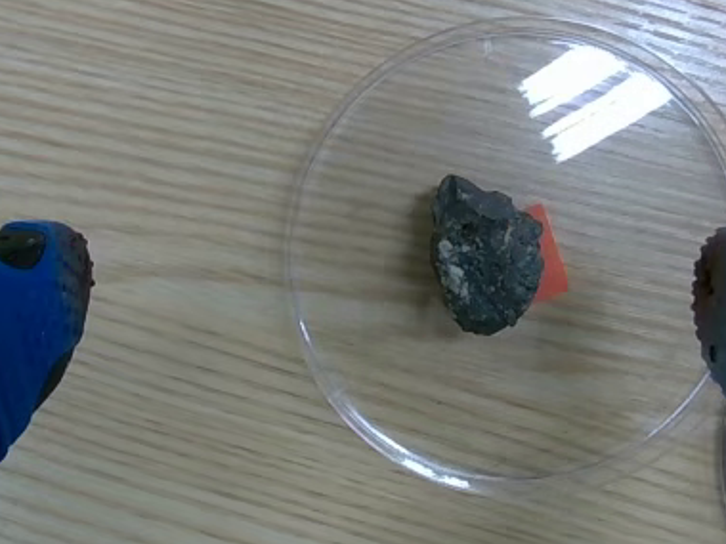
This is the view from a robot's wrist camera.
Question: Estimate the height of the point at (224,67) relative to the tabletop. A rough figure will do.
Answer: 0 centimeters

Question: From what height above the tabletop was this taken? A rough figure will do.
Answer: 16 centimeters

